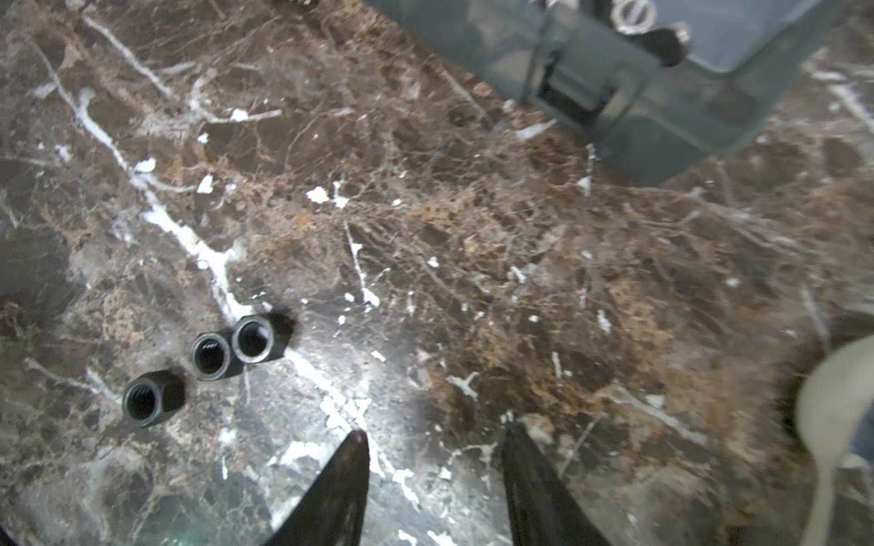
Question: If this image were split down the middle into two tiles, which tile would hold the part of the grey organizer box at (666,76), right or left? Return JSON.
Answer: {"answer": "right"}

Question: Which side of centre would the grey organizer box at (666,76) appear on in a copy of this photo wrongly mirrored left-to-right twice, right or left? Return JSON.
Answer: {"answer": "right"}

